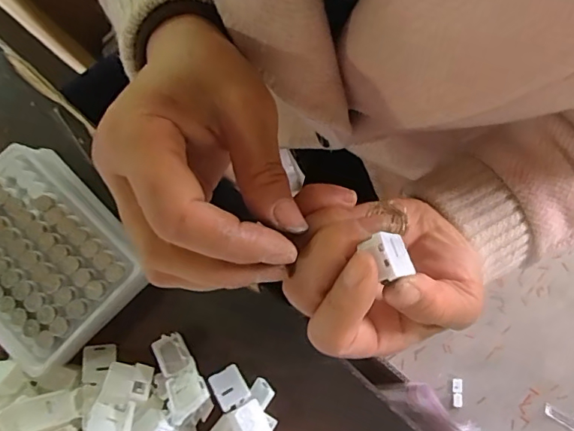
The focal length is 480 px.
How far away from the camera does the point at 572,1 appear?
0.560 ft

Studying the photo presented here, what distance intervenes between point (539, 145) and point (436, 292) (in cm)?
14.2

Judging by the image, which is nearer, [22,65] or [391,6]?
[391,6]

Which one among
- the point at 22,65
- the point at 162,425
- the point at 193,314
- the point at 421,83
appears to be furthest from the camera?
the point at 22,65

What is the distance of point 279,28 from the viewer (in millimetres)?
228

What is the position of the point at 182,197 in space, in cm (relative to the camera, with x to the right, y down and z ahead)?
(-3.6, -0.6, 17.8)

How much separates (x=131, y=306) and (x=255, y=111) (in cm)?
20.7

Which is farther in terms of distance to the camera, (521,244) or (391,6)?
(521,244)

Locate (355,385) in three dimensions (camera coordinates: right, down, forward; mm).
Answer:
(49, 118, 327)

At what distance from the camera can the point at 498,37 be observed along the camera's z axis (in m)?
0.191

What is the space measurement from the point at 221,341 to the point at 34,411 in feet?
0.362

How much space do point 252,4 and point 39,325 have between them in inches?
9.49

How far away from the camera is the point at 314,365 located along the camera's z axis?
33.5cm

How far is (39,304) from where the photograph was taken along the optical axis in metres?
0.335

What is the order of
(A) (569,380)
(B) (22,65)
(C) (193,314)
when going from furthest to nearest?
(A) (569,380)
(B) (22,65)
(C) (193,314)

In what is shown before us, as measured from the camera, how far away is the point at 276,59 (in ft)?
0.792

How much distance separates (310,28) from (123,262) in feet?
0.651

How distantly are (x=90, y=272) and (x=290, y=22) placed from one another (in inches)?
8.22

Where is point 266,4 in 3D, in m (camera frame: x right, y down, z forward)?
(-0.008, -0.094, 0.218)

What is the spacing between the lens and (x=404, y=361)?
3.253 ft

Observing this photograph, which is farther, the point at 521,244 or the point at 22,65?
the point at 22,65

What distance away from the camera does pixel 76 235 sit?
0.337 m

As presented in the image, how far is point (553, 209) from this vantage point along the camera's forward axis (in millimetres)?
264
